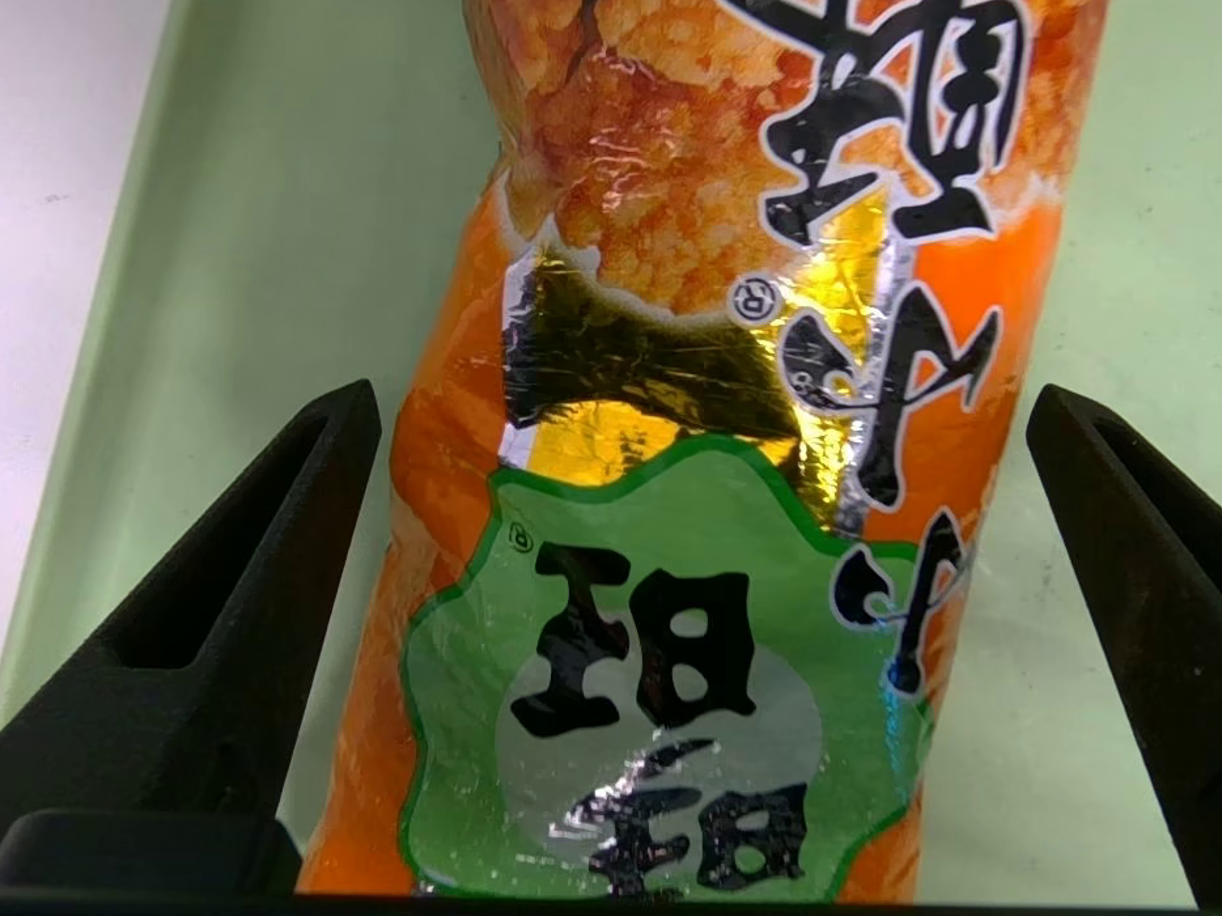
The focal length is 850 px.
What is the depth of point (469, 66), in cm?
12.9
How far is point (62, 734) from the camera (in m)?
0.065
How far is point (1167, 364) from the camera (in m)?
0.134
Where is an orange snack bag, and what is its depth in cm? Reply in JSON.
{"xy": [699, 440], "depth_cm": 8.7}
